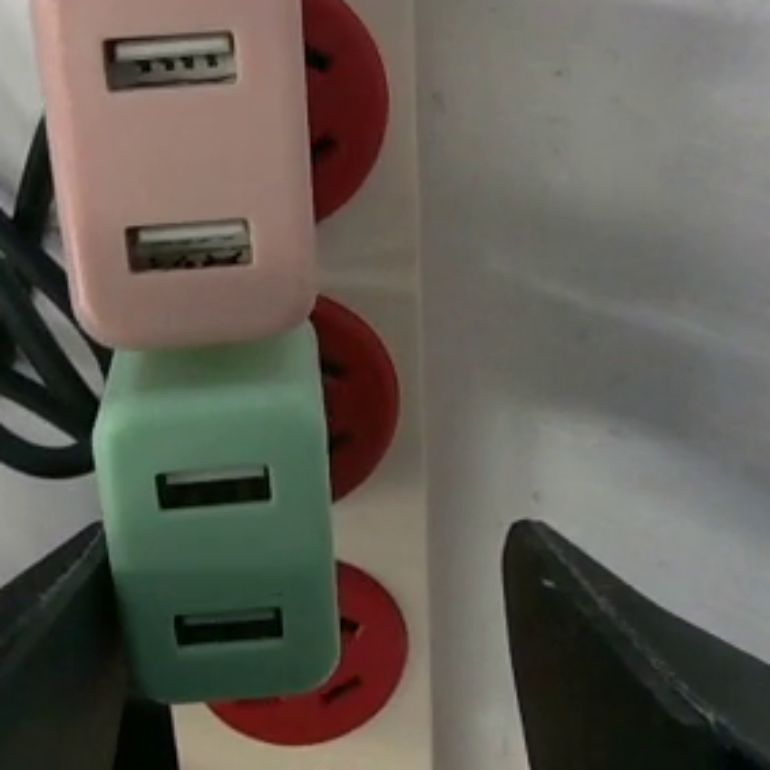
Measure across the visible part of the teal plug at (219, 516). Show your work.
Real size ~ 2.5 cm
Opposite edges: (104, 528), (329, 506)
Size in the image = sqrt((329 - 104)**2 + (528 - 506)**2) = 226 px
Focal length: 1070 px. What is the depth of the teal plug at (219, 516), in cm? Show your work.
Distance from the camera = focal length * real size / size in the image = 1070 * 2.5 / 226 = 11.8 cm
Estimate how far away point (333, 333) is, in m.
0.154
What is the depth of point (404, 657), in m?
0.181
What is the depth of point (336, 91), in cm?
14.3
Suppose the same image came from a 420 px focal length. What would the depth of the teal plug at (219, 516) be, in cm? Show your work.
Distance from the camera = focal length * real size / size in the image = 420 * 2.5 / 226 = 4.6 cm
